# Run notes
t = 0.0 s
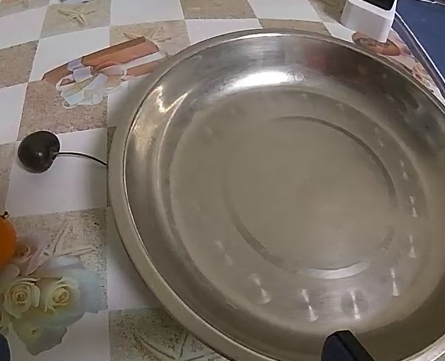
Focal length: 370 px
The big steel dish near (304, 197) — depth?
approximately 0.219 metres
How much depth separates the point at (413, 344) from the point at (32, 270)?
approximately 0.028 metres
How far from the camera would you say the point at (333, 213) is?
approximately 0.215 metres
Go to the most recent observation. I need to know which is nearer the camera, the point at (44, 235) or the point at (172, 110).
the point at (44, 235)
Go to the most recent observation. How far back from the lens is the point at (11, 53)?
approximately 0.282 metres
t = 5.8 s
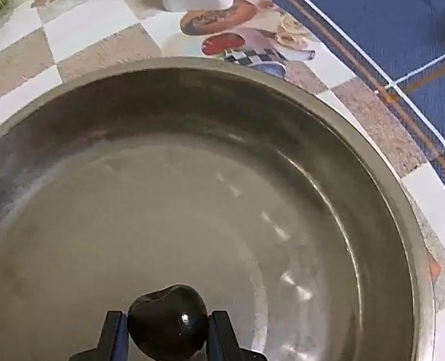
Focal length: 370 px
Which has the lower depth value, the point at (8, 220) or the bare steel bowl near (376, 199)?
the bare steel bowl near (376, 199)
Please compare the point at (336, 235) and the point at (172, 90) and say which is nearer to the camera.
the point at (336, 235)
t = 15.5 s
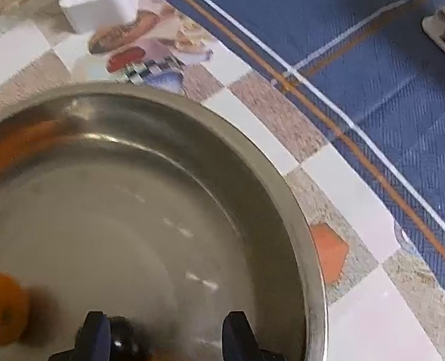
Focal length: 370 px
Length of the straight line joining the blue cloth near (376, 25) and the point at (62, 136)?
approximately 0.209 metres
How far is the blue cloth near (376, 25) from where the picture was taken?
approximately 0.217 metres
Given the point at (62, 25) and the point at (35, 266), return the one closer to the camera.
the point at (35, 266)
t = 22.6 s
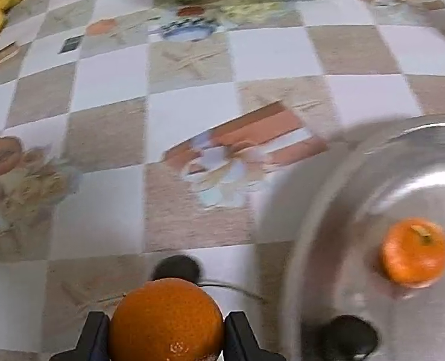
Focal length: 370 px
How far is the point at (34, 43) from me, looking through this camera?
approximately 0.338 metres
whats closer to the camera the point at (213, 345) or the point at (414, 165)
the point at (213, 345)
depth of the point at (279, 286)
approximately 0.193 metres
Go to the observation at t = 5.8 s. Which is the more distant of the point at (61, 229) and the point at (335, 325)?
the point at (61, 229)
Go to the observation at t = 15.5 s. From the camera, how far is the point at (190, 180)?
approximately 0.175 metres
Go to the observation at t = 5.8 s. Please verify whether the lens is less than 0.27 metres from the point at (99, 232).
yes
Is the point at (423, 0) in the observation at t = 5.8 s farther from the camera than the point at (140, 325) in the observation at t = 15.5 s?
yes
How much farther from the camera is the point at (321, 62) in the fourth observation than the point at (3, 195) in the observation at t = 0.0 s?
0.062 metres
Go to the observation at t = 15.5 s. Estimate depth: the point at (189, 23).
approximately 0.231 metres
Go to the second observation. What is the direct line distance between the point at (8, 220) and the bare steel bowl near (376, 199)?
approximately 0.179 metres
